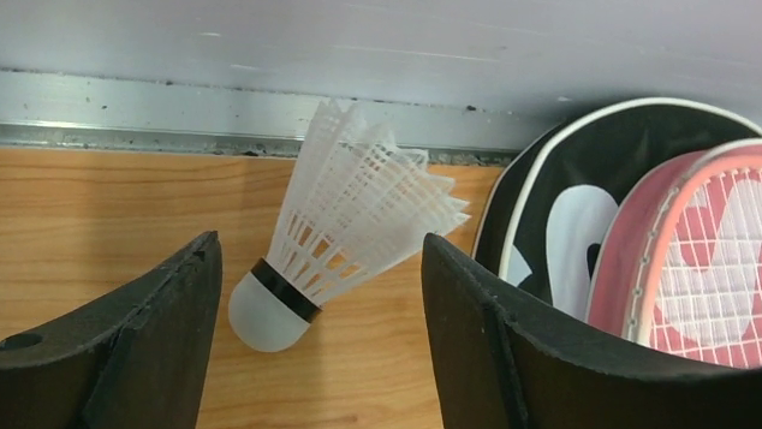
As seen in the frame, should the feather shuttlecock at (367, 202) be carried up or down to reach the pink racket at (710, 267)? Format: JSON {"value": "down"}
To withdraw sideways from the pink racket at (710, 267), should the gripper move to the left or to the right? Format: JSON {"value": "left"}
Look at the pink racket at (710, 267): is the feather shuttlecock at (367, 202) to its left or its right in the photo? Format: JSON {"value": "left"}
